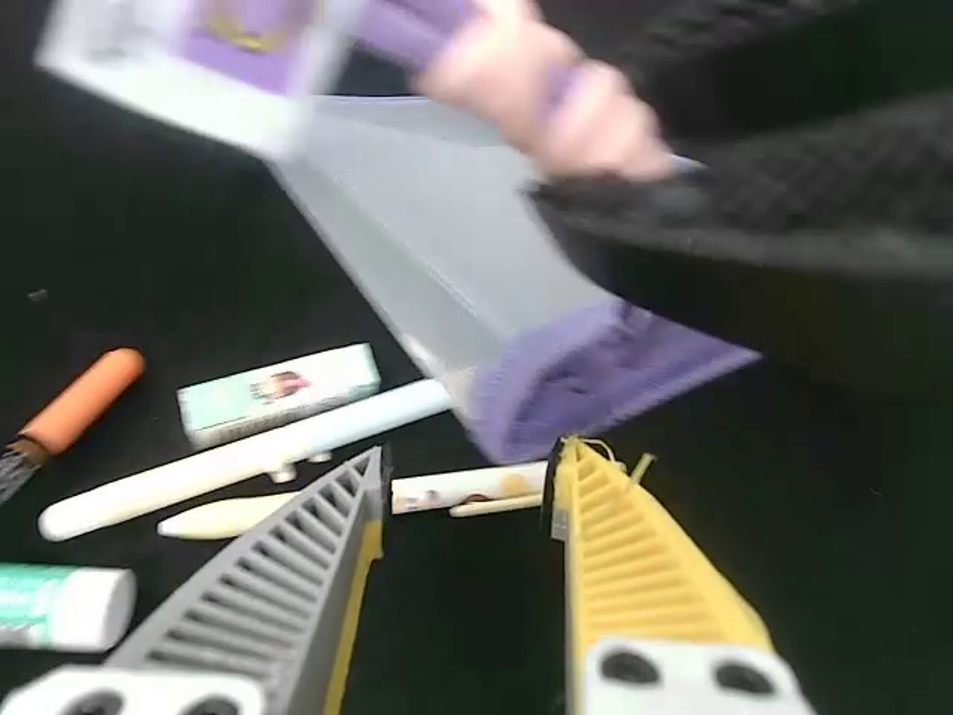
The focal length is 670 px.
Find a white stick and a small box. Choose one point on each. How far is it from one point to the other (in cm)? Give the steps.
White stick: pixel (238, 458), depth ≈ 21.1 cm
Small box: pixel (280, 389), depth ≈ 22.6 cm
Offset in the image plane ≈ 2.2 cm
Depth offset = 22.6 - 21.1 = 1.5 cm
Straight-line distance = √(offset in the image plane² + depth offset²) = √(2.2² + 1.5²) = 2.7 cm
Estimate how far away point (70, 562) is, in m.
0.20
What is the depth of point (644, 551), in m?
0.10
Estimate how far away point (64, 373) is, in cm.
24.3
